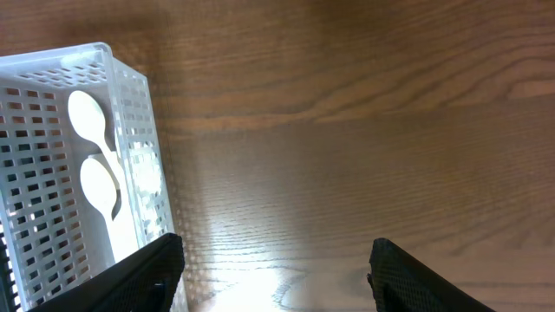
1. how far forward must the claw go to be level with the white basket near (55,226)
16.3 cm
2. How far left or right of the fingertips is the white basket?
left by 23.3 cm
